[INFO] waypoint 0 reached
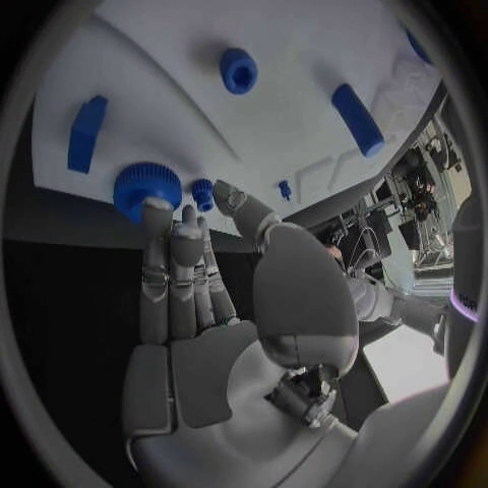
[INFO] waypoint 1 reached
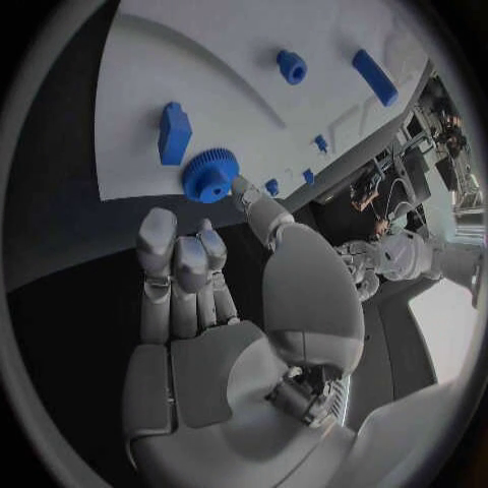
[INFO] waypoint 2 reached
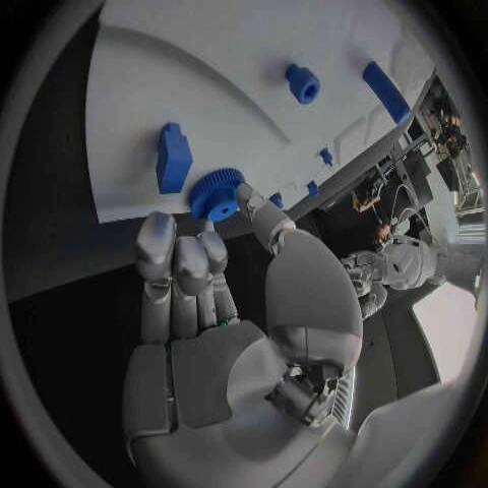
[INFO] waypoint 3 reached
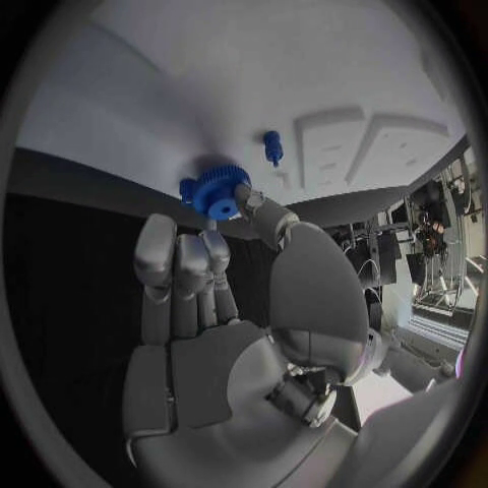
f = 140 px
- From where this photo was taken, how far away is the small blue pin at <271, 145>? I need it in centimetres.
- 9.0 cm.
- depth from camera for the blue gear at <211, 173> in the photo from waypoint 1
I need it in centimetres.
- 11.3 cm.
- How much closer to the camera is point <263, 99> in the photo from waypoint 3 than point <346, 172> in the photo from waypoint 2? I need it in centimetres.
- 26.8 cm.
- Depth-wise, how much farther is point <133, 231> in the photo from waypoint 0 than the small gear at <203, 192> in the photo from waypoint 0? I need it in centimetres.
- 4.3 cm.
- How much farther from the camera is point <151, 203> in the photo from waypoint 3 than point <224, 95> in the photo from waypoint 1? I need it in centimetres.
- 12.3 cm.
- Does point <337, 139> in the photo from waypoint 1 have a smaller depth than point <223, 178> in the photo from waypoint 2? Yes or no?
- No.
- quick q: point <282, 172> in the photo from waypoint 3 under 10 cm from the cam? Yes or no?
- No.
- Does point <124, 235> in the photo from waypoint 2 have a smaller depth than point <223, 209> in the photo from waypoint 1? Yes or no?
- Yes.
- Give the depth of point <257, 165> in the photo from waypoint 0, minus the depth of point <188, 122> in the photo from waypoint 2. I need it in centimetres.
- 6.4 cm.
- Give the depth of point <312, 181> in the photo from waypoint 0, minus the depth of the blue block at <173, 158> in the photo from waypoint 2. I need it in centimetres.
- 12.4 cm.
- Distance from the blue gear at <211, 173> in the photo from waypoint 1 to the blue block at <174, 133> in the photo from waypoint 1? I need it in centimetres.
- 6.0 cm.
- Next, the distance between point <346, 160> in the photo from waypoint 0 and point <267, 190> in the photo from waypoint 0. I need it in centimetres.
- 11.8 cm.
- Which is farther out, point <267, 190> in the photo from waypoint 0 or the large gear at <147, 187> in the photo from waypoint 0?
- Point <267, 190> in the photo from waypoint 0.
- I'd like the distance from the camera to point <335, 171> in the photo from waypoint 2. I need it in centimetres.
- 25.3 cm.
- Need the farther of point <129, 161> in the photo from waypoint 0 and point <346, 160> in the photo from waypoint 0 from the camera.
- Point <346, 160> in the photo from waypoint 0.
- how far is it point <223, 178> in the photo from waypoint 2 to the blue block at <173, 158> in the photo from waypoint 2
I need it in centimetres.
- 6.2 cm.
